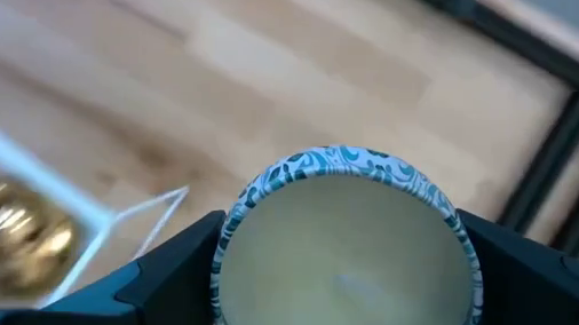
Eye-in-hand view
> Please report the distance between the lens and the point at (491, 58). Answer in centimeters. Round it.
33 cm
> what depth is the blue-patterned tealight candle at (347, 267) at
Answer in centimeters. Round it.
8 cm
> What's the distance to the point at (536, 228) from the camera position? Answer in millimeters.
327 mm
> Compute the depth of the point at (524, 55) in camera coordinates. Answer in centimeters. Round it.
32 cm
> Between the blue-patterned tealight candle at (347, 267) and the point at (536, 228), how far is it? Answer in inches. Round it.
13 in
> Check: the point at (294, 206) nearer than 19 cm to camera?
yes
